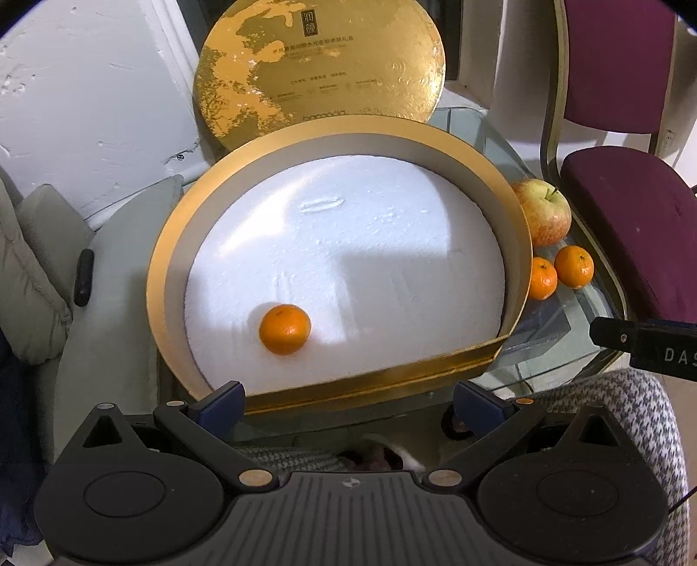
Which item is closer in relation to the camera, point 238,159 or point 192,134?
point 238,159

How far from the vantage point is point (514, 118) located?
19.81 inches

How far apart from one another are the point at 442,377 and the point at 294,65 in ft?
1.442

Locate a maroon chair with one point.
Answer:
(632, 209)

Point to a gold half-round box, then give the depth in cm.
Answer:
(161, 279), 29.7 cm

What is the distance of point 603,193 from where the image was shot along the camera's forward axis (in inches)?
14.40

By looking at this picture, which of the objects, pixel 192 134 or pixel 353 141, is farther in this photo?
pixel 192 134

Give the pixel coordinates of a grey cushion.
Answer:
[43, 259]

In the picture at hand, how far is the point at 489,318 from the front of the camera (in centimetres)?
28.5

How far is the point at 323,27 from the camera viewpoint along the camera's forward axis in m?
0.336

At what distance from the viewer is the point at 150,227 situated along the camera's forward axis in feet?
1.311

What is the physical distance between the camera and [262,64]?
360 millimetres

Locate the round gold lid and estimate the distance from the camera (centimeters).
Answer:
(318, 65), 36.3 centimeters

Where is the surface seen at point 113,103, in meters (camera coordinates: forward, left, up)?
(0.345, 0.392, 0.332)

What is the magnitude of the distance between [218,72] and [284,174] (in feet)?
0.681

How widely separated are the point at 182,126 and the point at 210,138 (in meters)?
0.056

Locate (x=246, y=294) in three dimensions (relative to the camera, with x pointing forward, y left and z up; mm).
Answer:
(330, 112, 11)

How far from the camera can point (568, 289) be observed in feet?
1.057

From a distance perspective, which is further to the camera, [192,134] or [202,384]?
[192,134]

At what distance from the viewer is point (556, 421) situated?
0.269 ft

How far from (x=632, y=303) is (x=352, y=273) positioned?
38.0cm

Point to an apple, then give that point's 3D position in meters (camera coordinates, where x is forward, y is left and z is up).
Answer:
(543, 211), at (0.278, -0.193, 0.094)
